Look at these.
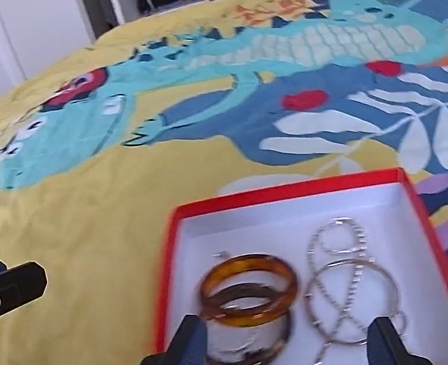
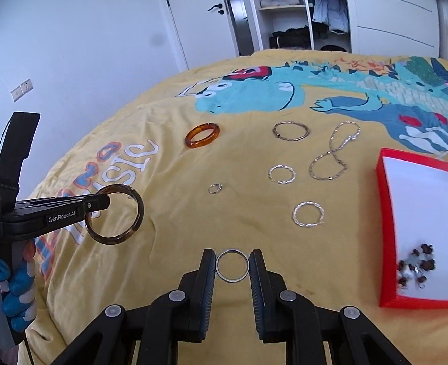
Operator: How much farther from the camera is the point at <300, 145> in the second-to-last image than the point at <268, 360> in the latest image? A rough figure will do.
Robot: 263mm.
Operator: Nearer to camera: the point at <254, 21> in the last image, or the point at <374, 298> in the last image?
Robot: The point at <374, 298> in the last image.
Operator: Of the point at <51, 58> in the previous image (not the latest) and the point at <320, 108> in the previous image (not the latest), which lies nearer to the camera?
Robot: The point at <320, 108> in the previous image (not the latest).
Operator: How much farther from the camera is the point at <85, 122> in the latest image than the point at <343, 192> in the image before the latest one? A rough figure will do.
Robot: 1107mm.
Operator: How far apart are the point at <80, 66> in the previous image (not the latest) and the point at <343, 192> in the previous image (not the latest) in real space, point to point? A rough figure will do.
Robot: 952mm.
